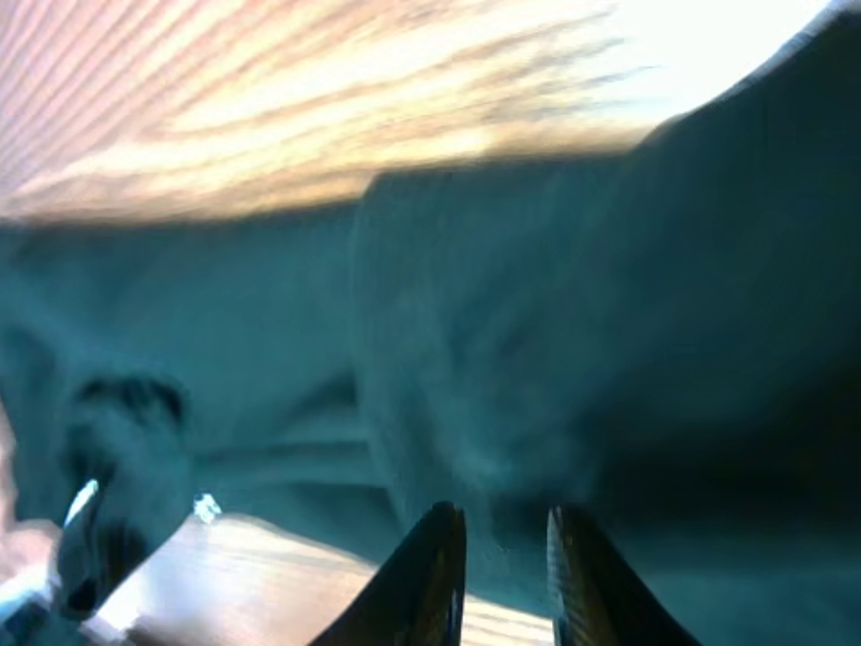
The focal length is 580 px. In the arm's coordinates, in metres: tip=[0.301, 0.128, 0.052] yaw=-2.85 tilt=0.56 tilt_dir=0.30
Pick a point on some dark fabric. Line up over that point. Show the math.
Dark fabric: pixel (698, 334)
Spot straight below the gripper: (627, 386)
Offset right in the picture ≈ 0.014 m
Offset up in the picture ≈ 0.017 m
Picture right, in the arm's axes = (cos(yaw), sin(yaw)) = (cos(-2.85), sin(-2.85)) = (-0.958, -0.287)
Picture up, in the arm's axes = (-sin(yaw), cos(yaw)) = (0.287, -0.958)
Move = offset right × picture right + offset up × picture up = 0.014 × (-0.958, -0.287) + 0.017 × (0.287, -0.958) = (-0.009, -0.020) m
Target = tip + move = (0.301, 0.128) + (-0.009, -0.020) = (0.292, 0.108) m
Length of the move = √((-0.009)² + (-0.020)²) = 0.022 m
Lined up to begin with (within 0.02 m)? 0.022 ≥ 0.02, so no
